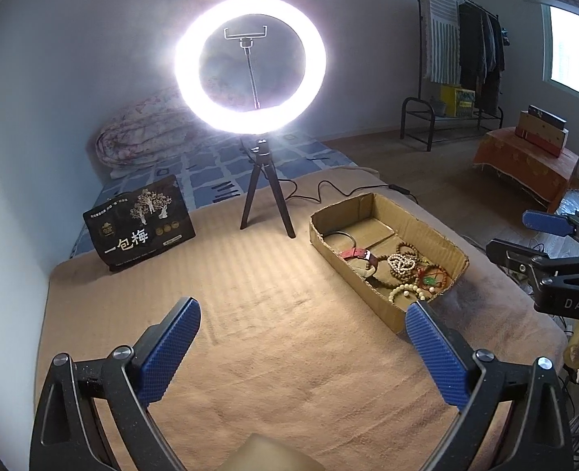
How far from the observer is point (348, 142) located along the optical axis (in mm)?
1857

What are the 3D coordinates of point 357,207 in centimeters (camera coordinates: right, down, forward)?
(14.3, -5.9, 51.2)

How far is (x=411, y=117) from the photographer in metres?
1.950

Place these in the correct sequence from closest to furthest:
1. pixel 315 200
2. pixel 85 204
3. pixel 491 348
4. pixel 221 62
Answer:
pixel 491 348 < pixel 221 62 < pixel 315 200 < pixel 85 204

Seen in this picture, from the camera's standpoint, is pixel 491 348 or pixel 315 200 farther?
pixel 315 200

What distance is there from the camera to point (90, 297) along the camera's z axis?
1.373 ft

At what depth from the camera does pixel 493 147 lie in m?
1.156

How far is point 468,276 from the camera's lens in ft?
1.254

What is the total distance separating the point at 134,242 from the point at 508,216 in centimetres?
159.5

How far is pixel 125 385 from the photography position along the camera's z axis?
0.174 feet

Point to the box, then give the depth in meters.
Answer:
(435, 233), 0.394 meters

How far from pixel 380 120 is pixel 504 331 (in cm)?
210.3

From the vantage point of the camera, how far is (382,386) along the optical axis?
0.882 ft

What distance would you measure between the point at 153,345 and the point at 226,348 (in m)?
0.295

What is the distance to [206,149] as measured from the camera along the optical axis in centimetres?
107.7

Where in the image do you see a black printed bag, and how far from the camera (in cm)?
[141, 229], 48.1 cm

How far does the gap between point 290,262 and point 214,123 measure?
0.289m

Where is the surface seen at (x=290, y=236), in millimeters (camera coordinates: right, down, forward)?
(3, 2, 526)

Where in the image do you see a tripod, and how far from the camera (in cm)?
(263, 155), 47.2 cm

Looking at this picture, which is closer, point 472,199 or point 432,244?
point 432,244

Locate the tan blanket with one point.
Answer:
(267, 339)
